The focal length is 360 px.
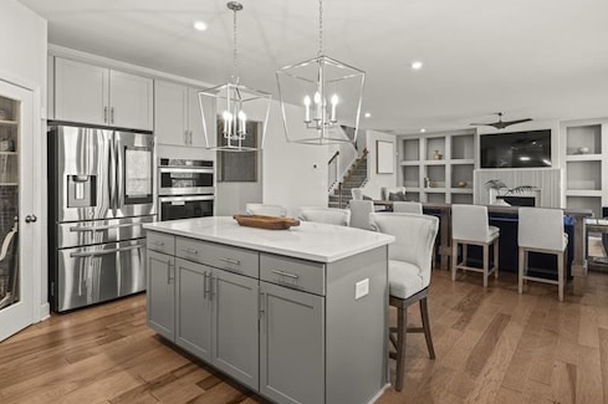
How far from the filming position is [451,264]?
4764mm

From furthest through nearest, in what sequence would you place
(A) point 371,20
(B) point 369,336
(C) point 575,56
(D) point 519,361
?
(C) point 575,56 > (A) point 371,20 > (D) point 519,361 > (B) point 369,336

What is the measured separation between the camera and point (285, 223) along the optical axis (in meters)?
2.66

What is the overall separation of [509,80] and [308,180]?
3.72 meters

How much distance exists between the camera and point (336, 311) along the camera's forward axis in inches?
72.2

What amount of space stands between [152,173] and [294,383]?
10.2 ft

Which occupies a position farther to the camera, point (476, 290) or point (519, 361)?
point (476, 290)

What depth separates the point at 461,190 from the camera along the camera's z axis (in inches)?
386

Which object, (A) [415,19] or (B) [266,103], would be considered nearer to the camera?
(A) [415,19]

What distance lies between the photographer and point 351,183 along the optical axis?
968 centimetres

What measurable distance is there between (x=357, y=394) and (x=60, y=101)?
12.3 ft

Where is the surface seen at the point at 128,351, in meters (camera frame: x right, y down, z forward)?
(-1.32, 1.13, 2.93)

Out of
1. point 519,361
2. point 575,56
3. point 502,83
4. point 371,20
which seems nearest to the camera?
point 519,361

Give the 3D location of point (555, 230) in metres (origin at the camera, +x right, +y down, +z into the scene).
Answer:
(2.74, 0.31, 3.74)

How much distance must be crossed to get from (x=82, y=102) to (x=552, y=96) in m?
6.62

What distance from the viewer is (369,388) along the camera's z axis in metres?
2.11

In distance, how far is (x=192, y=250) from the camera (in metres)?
2.59

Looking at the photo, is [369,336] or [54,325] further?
[54,325]

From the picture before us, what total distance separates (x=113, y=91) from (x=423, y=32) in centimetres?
330

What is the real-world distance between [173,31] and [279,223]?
7.11 feet

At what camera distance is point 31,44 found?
3.22 meters

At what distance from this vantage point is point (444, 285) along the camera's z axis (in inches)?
173

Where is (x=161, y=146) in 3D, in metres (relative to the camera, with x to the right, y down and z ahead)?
(-1.70, -0.68, 4.46)
